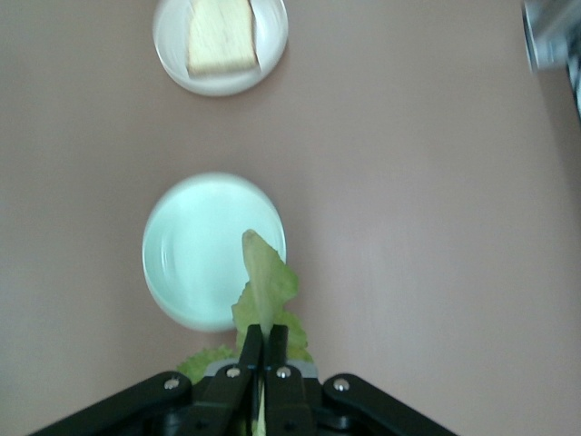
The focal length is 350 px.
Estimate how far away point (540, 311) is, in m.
0.438
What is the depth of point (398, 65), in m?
0.495
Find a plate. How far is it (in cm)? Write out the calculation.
Location: (196, 276)
Opposite edges: (161, 307), (256, 186)
Span in the image = √((256 - 161)² + (307 - 186)²) = 154 px
Real span ≈ 20.5 cm
Distance = focal length × real span / span in the image = 350 × 20.5 / 154 = 46.6 cm
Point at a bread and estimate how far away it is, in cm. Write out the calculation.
Location: (221, 41)
Opposite edges: (189, 37), (253, 37)
Span in the image = 253 - 189 = 64 px
Real span ≈ 9.8 cm
Distance = focal length × real span / span in the image = 350 × 9.8 / 64 = 53.6 cm
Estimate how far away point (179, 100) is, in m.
0.527
